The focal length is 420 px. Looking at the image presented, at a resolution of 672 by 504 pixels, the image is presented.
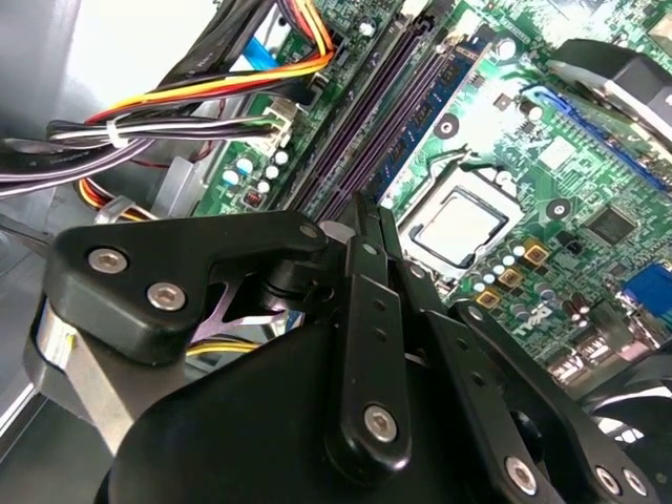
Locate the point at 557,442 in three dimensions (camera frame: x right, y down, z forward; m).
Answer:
(0.049, 0.042, 0.090)

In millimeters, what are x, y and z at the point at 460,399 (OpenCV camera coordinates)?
(24, 29, 79)

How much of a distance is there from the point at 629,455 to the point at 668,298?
0.270 ft

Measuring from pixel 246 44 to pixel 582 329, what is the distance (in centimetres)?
24.4

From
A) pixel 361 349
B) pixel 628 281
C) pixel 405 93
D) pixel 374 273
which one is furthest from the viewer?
pixel 628 281

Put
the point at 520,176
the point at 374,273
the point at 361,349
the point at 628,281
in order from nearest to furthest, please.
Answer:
1. the point at 361,349
2. the point at 374,273
3. the point at 520,176
4. the point at 628,281

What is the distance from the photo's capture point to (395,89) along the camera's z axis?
17.9 cm

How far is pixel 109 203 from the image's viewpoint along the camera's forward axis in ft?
0.641

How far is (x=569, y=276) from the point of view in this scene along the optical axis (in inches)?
9.15

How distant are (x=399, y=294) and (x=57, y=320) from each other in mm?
82

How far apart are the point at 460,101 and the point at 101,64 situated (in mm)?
172

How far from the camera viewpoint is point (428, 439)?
0.075 m

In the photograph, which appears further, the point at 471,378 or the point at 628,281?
the point at 628,281

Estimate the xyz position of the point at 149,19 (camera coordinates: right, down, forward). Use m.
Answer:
(-0.085, -0.105, 0.189)

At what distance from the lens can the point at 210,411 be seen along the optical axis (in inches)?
2.43

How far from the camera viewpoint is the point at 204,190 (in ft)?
0.726

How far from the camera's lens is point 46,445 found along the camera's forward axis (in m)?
0.208

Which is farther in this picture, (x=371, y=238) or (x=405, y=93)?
(x=405, y=93)

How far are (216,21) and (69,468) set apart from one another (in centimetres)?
22.2

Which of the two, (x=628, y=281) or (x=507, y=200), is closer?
(x=507, y=200)

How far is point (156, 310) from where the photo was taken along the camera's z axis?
0.232ft

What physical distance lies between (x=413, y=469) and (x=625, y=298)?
228 millimetres

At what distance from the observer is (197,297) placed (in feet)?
0.255
